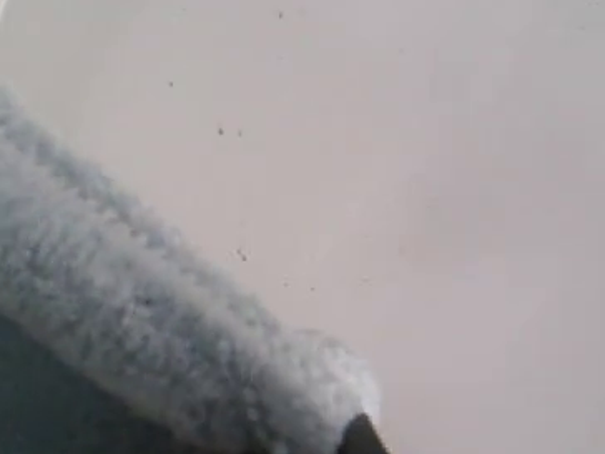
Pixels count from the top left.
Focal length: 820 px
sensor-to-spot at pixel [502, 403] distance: 0.56 m
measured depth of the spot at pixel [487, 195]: 0.52 m
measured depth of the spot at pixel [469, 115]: 0.51 m
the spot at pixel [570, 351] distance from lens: 0.54 m
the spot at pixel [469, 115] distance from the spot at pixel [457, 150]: 0.02 m
